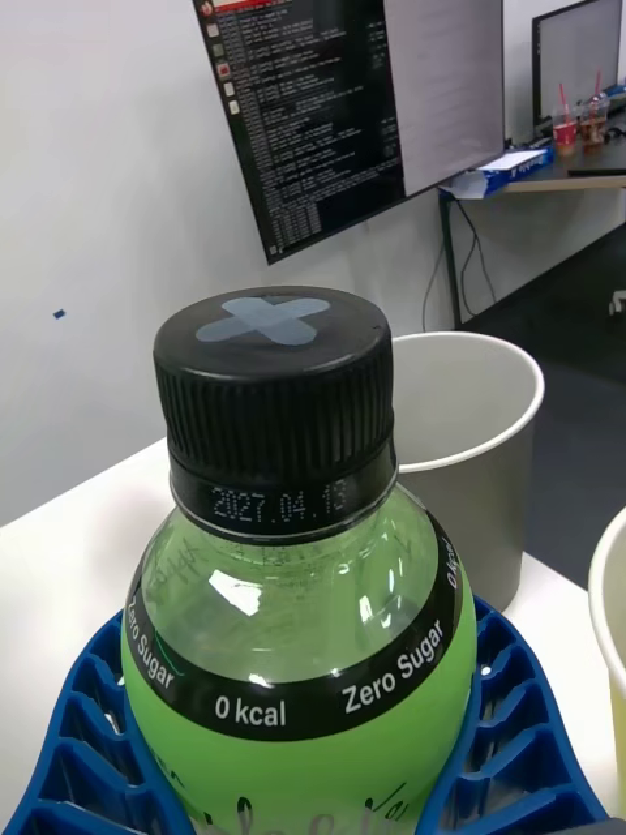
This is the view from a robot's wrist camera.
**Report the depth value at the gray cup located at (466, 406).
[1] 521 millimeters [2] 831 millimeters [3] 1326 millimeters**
[1] 521 millimeters

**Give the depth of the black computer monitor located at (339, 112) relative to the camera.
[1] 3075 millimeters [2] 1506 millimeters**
[2] 1506 millimeters

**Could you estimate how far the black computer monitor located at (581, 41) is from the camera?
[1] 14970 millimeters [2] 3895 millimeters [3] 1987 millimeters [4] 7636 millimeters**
[3] 1987 millimeters

